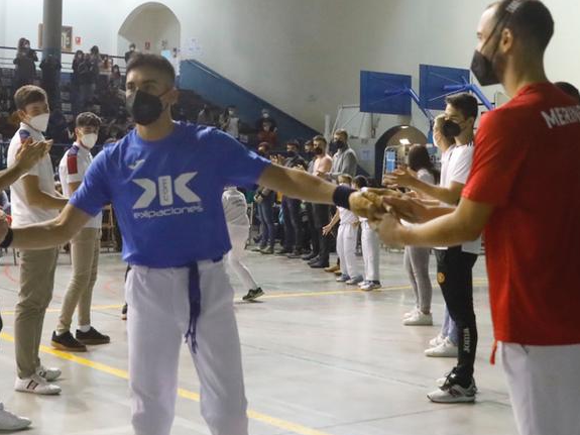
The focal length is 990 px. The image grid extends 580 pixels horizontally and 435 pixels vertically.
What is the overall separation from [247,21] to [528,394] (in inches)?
1050

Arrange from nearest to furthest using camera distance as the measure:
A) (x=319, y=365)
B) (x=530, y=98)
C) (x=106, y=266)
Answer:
(x=530, y=98) → (x=319, y=365) → (x=106, y=266)

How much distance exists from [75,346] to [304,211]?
994 centimetres

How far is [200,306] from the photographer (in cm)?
397

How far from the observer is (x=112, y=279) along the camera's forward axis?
14432 millimetres

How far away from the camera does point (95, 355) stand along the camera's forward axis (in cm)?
838

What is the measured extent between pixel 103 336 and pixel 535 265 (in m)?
6.19

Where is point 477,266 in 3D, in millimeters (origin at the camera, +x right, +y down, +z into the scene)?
(3111, 797, 17244)

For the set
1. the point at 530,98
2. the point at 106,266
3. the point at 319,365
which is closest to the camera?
the point at 530,98

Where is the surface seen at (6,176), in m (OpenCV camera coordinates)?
(-1.32, -0.19, 4.47)

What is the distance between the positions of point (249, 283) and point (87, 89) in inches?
627

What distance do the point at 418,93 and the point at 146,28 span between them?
14.1m

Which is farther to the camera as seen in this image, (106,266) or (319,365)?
(106,266)

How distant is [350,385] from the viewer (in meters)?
7.51

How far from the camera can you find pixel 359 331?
10063mm

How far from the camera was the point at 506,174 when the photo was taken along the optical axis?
3334 mm

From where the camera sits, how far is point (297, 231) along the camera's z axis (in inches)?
739

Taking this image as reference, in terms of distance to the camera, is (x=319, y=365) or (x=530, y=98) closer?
(x=530, y=98)

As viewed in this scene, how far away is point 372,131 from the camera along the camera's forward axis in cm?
2464

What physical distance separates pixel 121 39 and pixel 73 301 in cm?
2739

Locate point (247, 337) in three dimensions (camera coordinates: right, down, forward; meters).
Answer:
(-0.42, 1.12, 9.47)

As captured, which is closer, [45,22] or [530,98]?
[530,98]

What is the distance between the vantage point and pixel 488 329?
1032 centimetres
